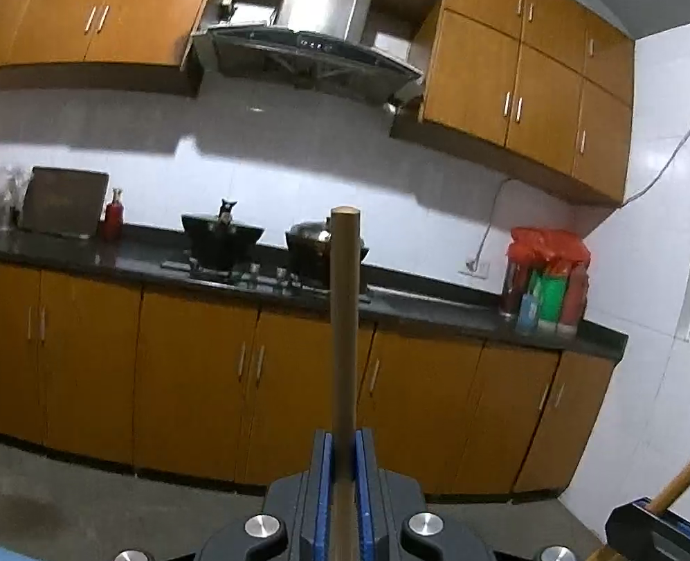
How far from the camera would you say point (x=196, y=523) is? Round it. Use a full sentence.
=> In camera coordinates, point (x=196, y=523) has a depth of 119 centimeters.
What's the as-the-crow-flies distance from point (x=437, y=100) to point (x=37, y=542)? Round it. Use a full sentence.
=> Taking depth into account, point (x=437, y=100) and point (x=37, y=542) are 207 centimeters apart.
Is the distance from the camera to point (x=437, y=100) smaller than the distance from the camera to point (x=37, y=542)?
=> no
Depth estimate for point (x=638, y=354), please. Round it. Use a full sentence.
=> The range from the camera to point (x=638, y=354) is 155 centimeters.
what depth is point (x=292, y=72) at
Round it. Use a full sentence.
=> The z-distance from the camera to point (x=292, y=72) is 162 centimeters.
